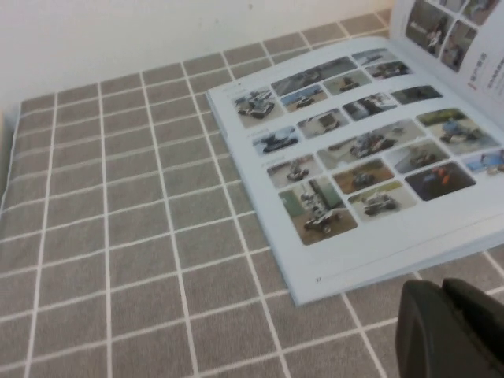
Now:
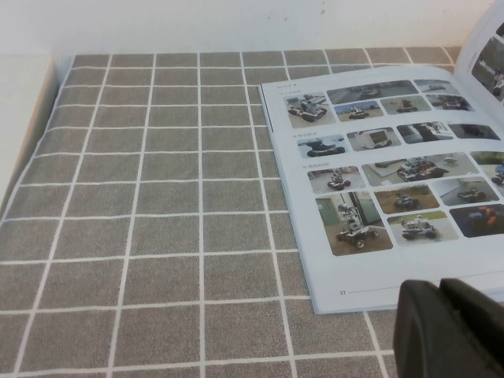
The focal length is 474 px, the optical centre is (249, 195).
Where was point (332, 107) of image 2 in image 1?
[279, 99]
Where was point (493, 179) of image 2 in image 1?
[441, 138]
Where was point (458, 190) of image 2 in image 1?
[410, 157]
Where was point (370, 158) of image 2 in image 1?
[323, 143]
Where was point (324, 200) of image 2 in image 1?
[287, 193]
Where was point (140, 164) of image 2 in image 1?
[105, 197]
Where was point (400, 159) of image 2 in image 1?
[351, 138]
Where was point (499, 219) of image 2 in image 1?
[453, 177]
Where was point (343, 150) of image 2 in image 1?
[296, 141]
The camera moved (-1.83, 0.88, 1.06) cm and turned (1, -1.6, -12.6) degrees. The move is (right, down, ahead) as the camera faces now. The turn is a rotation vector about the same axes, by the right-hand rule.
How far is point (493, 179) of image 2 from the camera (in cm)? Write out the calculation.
Same point in image 1: (441, 138)
Lens distortion: small
With the camera's turn undone = (441, 138) rotated by (-1, 1.6, 12.6) degrees = (463, 191)
Parallax in x = 463 − 493 = -30 px
Pixels from centre = 463 − 249 = 214 px
Depth = (focal length × move right − pixels from centre × move ahead) / parallax = (474 × (-1.83) − 214 × 1.06) / (-30) = (-867.42 − 226.84) / (-30) = -1094.26 / (-30) = 36.5 cm
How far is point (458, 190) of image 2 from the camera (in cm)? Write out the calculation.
Same point in image 1: (410, 157)
Lens distortion: small
With the camera's turn undone = (410, 157) rotated by (-1, 1.6, 12.6) degrees = (428, 203)
Parallax in x = 428 − 458 = -30 px
Pixels from centre = 428 − 249 = 179 px
Depth = (focal length × move right − pixels from centre × move ahead) / parallax = (474 × (-1.83) − 179 × 1.06) / (-30) = (-867.42 − 189.74) / (-30) = -1057.16 / (-30) = 35.2 cm
